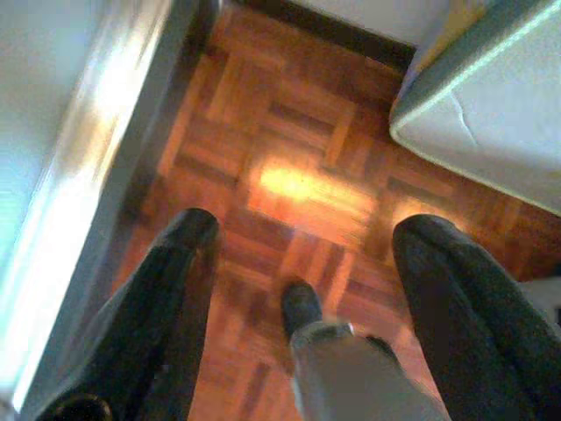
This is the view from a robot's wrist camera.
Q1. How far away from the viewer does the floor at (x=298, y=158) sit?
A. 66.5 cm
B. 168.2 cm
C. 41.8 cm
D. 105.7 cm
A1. A

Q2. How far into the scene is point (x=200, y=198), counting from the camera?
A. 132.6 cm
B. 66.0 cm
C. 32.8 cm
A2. B

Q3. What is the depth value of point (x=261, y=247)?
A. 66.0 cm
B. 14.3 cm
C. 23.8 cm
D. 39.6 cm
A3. A

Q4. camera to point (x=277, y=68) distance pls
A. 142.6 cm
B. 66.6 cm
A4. B

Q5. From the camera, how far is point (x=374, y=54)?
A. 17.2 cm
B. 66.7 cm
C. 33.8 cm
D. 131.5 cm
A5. B

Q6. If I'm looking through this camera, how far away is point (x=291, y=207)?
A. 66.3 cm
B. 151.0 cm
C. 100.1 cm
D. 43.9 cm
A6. A

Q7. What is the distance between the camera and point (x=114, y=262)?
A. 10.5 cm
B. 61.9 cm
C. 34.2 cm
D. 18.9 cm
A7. B

